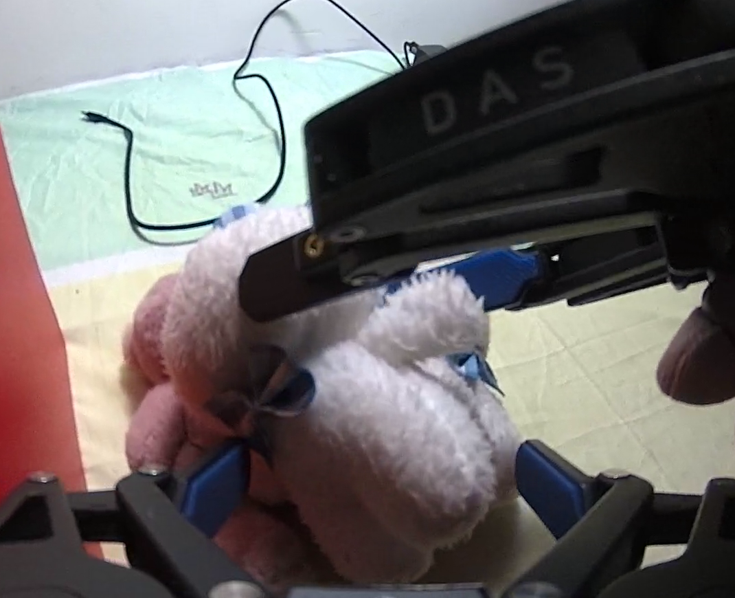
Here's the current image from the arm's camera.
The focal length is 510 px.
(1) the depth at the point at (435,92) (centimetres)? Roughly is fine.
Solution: 6 centimetres
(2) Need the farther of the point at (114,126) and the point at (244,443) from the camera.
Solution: the point at (114,126)
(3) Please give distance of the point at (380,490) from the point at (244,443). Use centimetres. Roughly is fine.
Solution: 4 centimetres
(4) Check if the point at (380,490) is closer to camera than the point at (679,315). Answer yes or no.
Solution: yes
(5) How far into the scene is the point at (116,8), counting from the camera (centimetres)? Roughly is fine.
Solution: 43 centimetres
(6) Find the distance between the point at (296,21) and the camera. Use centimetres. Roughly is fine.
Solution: 52 centimetres
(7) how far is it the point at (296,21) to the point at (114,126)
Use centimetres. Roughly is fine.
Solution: 25 centimetres
